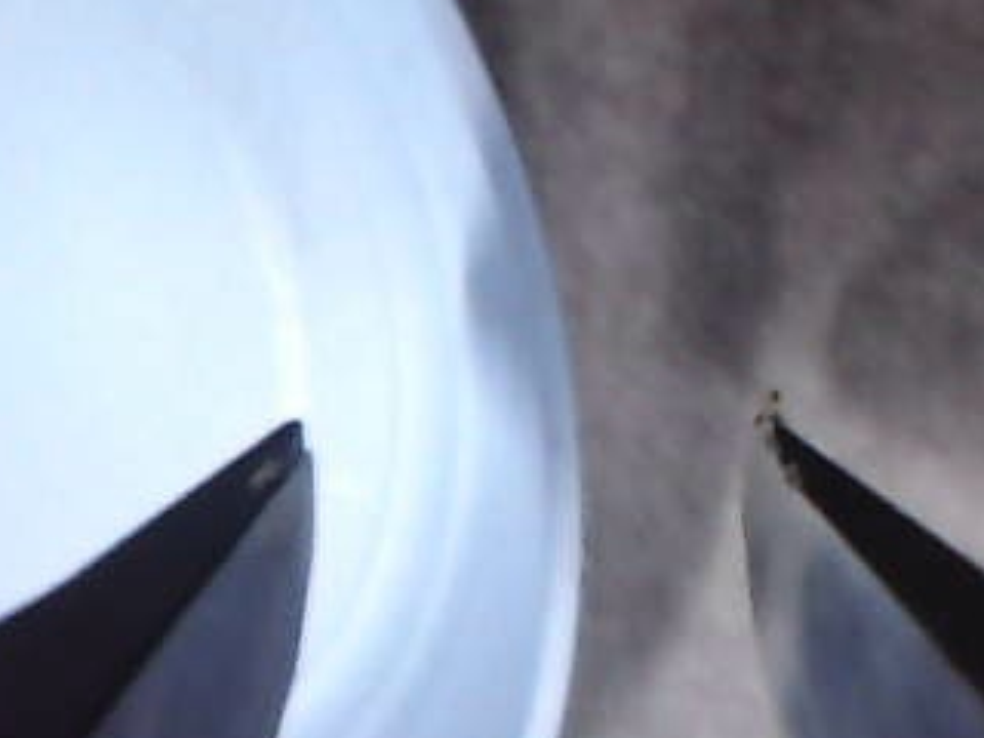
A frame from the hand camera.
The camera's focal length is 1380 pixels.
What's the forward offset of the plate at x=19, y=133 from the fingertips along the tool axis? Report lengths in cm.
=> ~5.2 centimeters
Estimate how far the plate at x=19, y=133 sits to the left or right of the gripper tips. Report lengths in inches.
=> left: 2.4 inches
